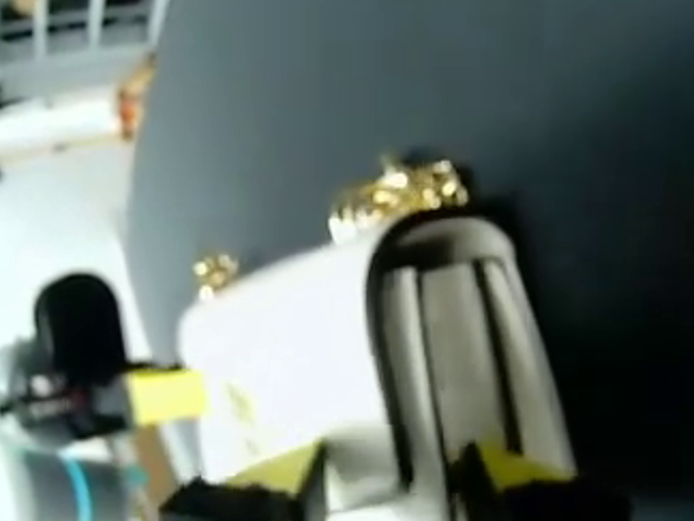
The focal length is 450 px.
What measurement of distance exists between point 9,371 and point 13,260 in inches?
95.80

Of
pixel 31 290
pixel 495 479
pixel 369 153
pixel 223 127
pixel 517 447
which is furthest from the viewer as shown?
pixel 31 290

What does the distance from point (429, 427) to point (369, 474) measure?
0.067ft

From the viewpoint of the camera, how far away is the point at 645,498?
0.279 feet

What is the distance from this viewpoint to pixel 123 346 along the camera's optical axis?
12.29 inches

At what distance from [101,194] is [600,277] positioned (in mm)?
2964

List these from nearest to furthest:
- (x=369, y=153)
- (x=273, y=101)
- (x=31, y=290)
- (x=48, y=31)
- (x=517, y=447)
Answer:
1. (x=517, y=447)
2. (x=369, y=153)
3. (x=273, y=101)
4. (x=31, y=290)
5. (x=48, y=31)

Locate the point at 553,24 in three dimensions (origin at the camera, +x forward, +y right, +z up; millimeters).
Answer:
(86, 45, 54)

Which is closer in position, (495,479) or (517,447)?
(495,479)

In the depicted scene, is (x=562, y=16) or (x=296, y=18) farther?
(x=296, y=18)

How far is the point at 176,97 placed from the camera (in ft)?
1.142

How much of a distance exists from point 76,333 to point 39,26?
325.9 cm

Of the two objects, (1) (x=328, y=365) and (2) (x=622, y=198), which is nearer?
(2) (x=622, y=198)

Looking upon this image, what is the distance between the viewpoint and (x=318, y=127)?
0.577 ft

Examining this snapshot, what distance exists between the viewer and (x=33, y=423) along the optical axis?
261 mm

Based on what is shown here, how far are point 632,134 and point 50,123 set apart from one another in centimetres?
338.0

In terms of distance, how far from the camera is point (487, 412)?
103 mm

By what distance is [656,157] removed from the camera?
0.074 m

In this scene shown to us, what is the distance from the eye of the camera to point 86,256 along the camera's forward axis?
92.76 inches

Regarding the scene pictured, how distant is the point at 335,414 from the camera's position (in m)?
0.113

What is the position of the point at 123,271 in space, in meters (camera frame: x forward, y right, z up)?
(2.453, -1.314, -0.055)

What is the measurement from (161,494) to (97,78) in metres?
2.856

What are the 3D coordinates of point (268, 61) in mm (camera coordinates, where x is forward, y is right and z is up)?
(201, -39, 94)
